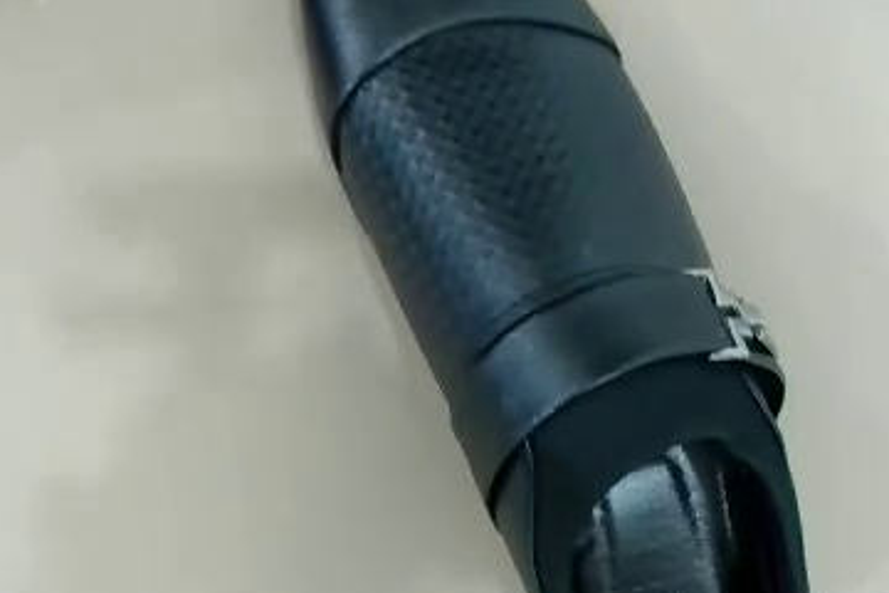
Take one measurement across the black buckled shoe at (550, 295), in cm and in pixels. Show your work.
Real size ~ 7.3 cm
Opposite edges: (426, 351), (696, 231)
Size in pixels = sqrt((696 - 426)**2 + (351 - 231)**2) = 295 px
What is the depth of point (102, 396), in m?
0.261
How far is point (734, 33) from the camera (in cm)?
24.9
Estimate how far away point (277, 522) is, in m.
0.273
